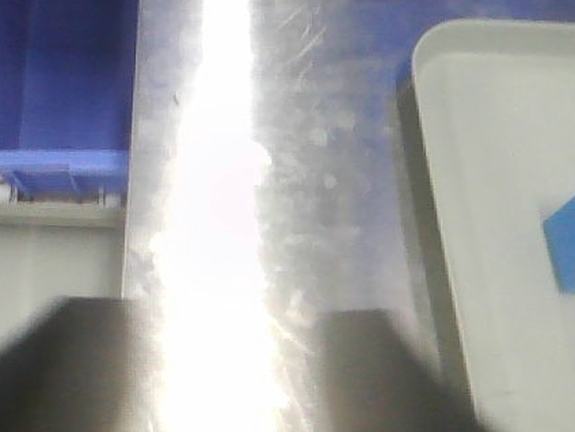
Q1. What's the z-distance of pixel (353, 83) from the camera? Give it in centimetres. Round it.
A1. 34

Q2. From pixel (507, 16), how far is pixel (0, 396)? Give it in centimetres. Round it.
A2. 35

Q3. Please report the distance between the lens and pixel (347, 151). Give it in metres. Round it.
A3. 0.32

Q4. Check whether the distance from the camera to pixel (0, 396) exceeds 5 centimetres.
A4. yes

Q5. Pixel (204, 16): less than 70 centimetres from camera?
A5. yes

